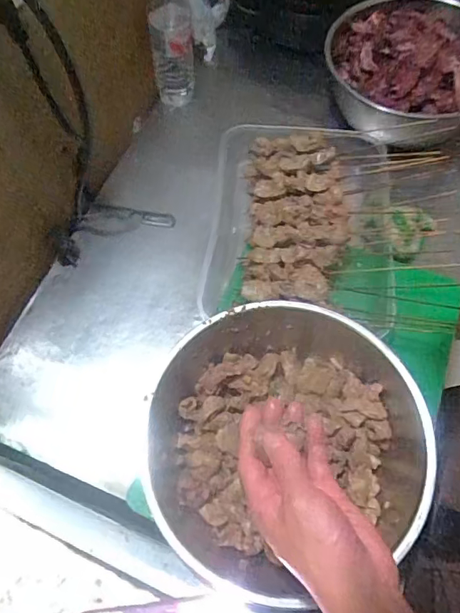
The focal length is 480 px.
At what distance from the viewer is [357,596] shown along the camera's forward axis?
0.322 metres

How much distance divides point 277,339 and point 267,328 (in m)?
0.031

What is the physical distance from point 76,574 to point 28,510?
8.9 centimetres

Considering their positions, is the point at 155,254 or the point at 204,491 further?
the point at 155,254

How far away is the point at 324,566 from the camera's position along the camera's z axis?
0.331 m

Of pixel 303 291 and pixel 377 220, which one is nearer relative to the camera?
pixel 303 291

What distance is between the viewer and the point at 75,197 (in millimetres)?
776

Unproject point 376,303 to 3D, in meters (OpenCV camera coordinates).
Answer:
(0.192, -0.005, 0.634)

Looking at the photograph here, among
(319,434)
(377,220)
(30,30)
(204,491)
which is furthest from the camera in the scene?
(377,220)

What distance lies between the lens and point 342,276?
0.660 meters

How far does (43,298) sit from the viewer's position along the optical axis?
2.423 feet

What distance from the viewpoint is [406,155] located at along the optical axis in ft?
2.372

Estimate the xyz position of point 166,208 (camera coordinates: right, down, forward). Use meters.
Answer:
(-0.106, -0.165, 0.790)

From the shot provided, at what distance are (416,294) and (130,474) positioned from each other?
0.443 metres

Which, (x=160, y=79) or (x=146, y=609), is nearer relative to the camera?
(x=146, y=609)

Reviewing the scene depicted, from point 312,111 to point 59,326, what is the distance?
23.58 inches

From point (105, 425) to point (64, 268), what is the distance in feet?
0.852

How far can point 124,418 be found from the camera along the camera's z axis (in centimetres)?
67.2

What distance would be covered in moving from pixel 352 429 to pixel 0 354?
20.14 inches

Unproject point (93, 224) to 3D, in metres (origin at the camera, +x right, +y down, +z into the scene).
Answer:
(-0.226, -0.136, 0.783)

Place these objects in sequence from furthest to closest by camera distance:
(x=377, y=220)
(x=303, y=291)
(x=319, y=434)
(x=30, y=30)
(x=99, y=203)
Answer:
(x=99, y=203) → (x=377, y=220) → (x=303, y=291) → (x=30, y=30) → (x=319, y=434)

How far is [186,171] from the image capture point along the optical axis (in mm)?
836

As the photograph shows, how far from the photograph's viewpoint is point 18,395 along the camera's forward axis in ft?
2.221
